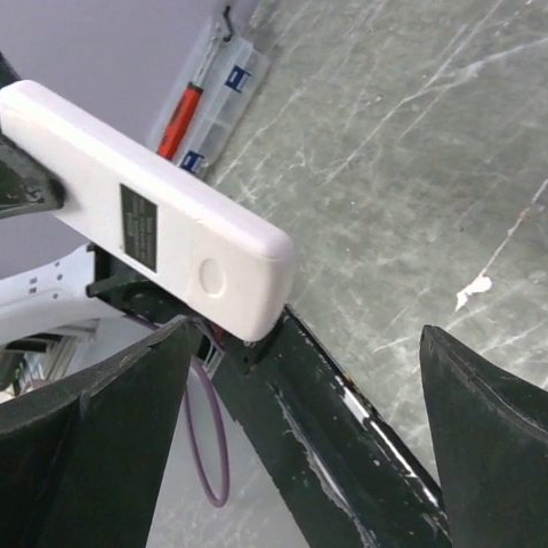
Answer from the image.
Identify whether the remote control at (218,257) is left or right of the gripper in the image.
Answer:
I'd say left.
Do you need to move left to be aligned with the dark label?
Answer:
yes
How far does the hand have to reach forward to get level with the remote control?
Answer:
About 0.033 meters.
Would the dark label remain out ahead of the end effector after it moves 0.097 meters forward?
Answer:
no
